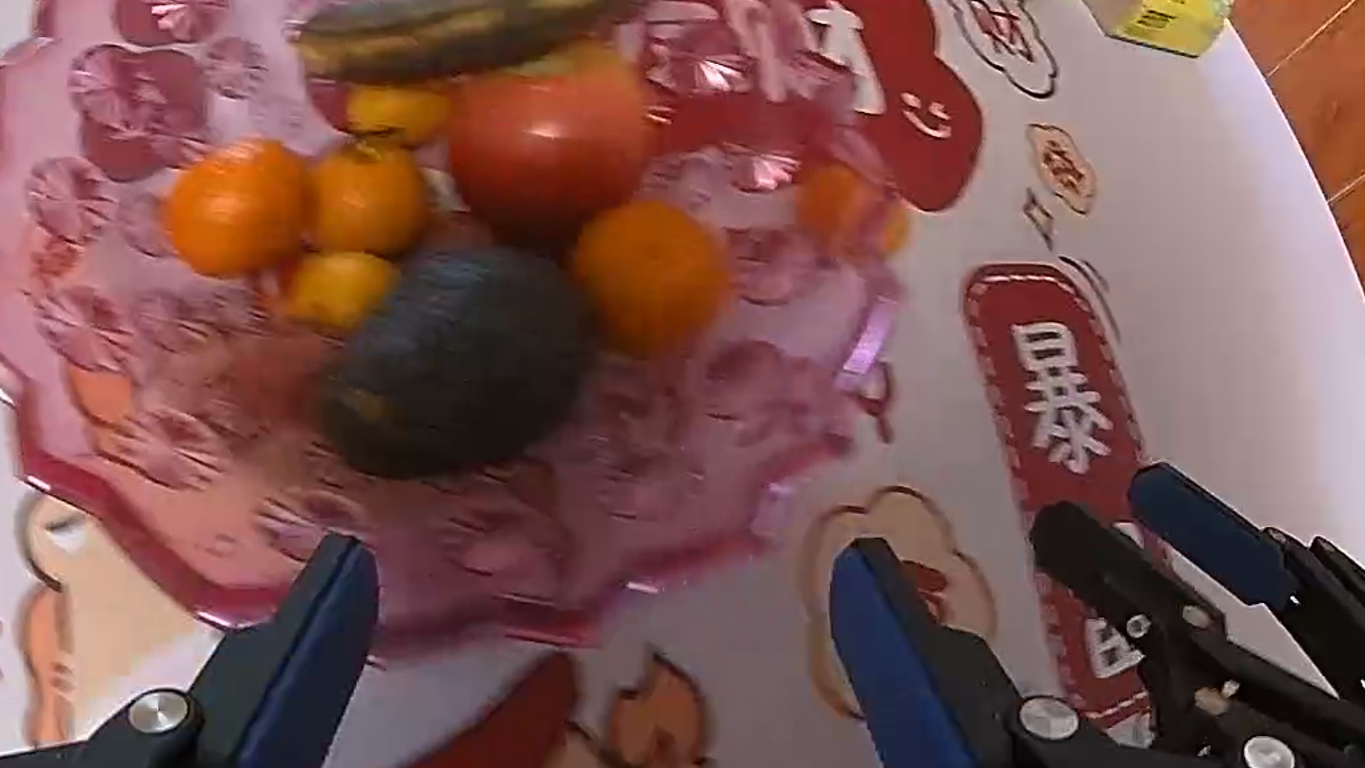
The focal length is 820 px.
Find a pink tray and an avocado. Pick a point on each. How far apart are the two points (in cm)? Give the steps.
Pink tray: at (158, 393), depth ≈ 19.3 cm
Avocado: at (468, 362), depth ≈ 18.5 cm
Difference in the image plane ≈ 8.6 cm
Depth difference = 19.3 - 18.5 = 0.8 cm
Total distance = sqrt(difference in the image plane^2 + depth difference^2) = sqrt(8.6^2 + 0.8^2) = 8.6 cm
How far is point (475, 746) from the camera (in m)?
0.214
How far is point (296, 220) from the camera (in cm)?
22.1
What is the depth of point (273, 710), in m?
0.078
